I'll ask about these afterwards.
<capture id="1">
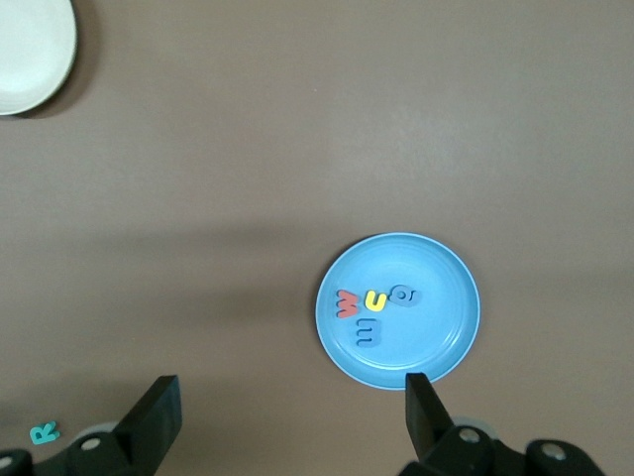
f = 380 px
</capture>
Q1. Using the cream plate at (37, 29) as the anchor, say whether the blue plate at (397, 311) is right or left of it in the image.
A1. right

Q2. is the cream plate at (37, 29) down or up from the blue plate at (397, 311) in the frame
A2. up

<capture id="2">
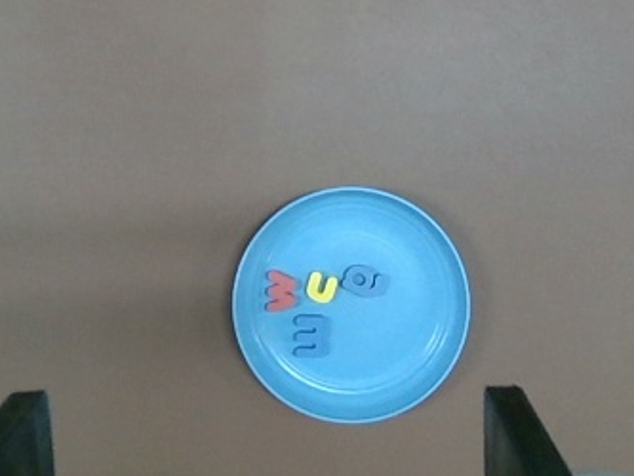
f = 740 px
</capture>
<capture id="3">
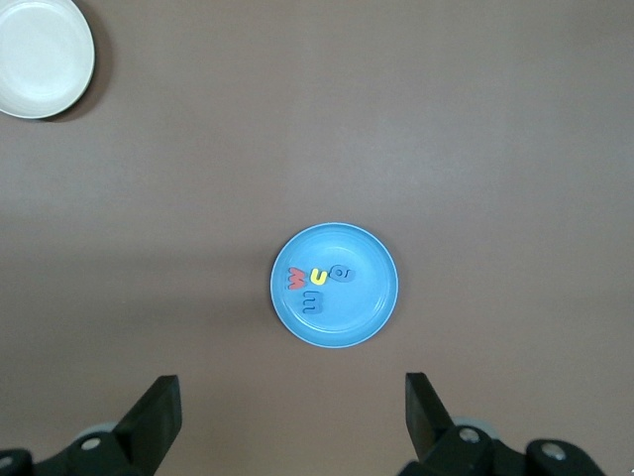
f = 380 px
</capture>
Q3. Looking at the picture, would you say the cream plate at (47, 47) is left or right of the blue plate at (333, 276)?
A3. left

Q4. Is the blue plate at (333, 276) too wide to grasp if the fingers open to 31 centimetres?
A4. nope

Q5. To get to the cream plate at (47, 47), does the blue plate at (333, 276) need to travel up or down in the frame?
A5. up

